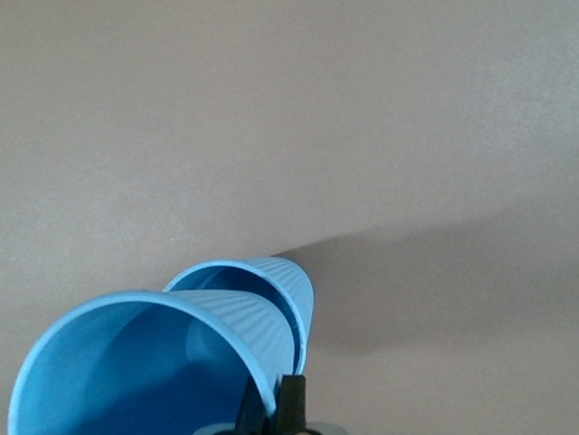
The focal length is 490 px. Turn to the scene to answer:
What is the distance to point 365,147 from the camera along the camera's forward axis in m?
0.329

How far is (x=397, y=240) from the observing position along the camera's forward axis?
1.076 feet

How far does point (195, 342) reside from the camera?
0.232m

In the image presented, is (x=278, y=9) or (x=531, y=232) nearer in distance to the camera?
(x=531, y=232)

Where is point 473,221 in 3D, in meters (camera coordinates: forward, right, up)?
(0.317, 0.121, -0.003)

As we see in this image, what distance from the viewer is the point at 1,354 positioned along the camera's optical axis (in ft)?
1.320

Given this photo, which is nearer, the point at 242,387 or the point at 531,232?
the point at 242,387

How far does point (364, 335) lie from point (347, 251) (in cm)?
6.0

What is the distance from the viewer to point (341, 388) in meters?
0.343

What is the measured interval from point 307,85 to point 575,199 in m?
0.189

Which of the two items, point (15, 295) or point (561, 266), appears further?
point (15, 295)

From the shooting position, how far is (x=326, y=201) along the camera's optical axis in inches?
13.27

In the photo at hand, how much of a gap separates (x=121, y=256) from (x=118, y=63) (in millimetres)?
141

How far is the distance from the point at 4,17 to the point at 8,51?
2.5 centimetres

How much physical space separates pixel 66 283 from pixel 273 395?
0.983 ft

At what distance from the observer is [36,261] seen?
38.8cm

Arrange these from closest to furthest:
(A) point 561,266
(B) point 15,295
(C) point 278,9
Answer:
(A) point 561,266
(C) point 278,9
(B) point 15,295

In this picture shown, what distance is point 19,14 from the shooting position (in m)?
0.375

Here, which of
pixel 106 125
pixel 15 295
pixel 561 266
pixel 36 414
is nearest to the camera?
pixel 36 414

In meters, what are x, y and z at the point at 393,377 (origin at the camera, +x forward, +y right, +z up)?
(0.335, 0.073, -0.111)

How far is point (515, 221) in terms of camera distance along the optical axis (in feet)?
1.019

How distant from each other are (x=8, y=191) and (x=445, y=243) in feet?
1.091

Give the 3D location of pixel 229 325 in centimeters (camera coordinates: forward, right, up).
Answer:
(13.7, -1.7, -3.0)
